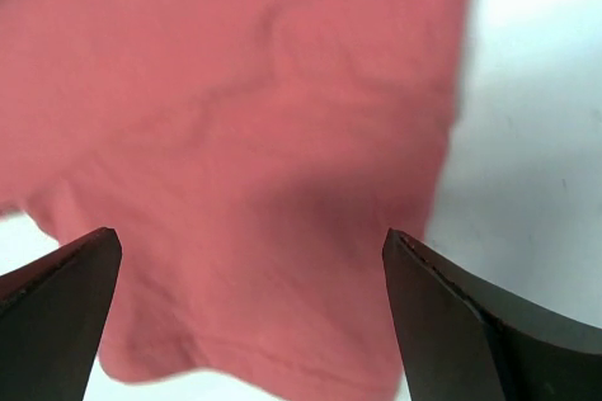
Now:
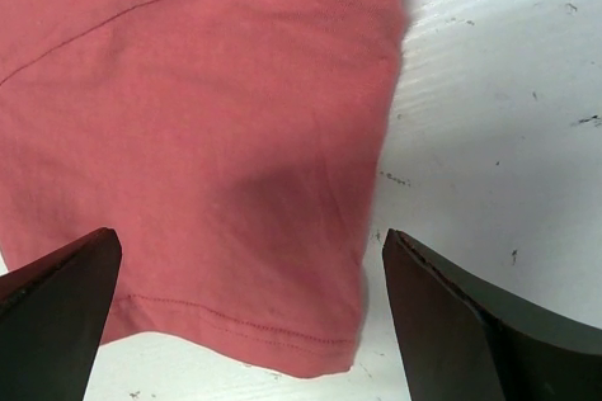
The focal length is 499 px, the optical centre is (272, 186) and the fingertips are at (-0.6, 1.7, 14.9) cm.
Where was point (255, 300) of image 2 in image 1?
[306, 346]
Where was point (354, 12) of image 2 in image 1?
[414, 109]
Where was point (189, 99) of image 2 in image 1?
[263, 169]
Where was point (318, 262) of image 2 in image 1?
[365, 316]
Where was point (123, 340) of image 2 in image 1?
[182, 377]
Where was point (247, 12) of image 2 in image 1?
[321, 103]
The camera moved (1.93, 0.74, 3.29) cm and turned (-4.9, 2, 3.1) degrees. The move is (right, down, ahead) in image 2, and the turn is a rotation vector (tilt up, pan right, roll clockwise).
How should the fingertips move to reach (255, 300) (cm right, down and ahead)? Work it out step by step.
Match in image 1: (306, 346)
Lens distortion: small
With the camera's turn undone = (306, 346) rotated by (4.9, -2, -3.1) degrees = (295, 298)
Shift in x = 295 - 255 = 40 px
Pixels from centre = 295 - 272 = 23 px
Depth = (focal length · move right - pixels from centre · move ahead) / shift = (499 · 1.93 - 23 · 3.29) / 40 = (963.07 - 75.67) / 40 = 887.4 / 40 = 22.2 cm
Right of the camera = (x - centre x) · depth / focal length = (255 - 272) · 22.2 / 499 = -0.8 cm
Down from the camera = (y - centre y) · depth / focal length = (300 - 186) · 22.2 / 499 = 5.1 cm
From the fingertips = (right, down, depth) - fingertips = (-0.8, 5.1, 22.2) - (-0.6, 1.7, 14.9) = (-0.2, 3.4, 7.3) cm
Between the fingers? no
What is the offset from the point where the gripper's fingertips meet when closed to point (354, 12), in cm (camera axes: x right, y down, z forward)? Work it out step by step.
Match in image 1: (414, 109)
Lens distortion: small
With the camera's turn undone = (414, 109) rotated by (4.9, -2, -3.1) degrees = (392, 58)
Shift in y = 58 - 12 = 46 px
Pixels from centre = 58 - 186 = -128 px
Depth = (focal length · move down - pixels from centre · move ahead) / shift = (499 · 0.74 - (-128) · 3.29) / 46 = (369.26 - (-421.12)) / 46 = 790.38 / 46 = 17.2 cm
Right of the camera = (x - centre x) · depth / focal length = (354 - 272) · 17.2 / 499 = 2.8 cm
Down from the camera = (y - centre y) · depth / focal length = (12 - 186) · 17.2 / 499 = -6.0 cm
From the fingertips = (right, down, depth) - fingertips = (2.8, -6.0, 17.2) - (-0.6, 1.7, 14.9) = (3.4, -7.7, 2.3) cm
Between the fingers? no
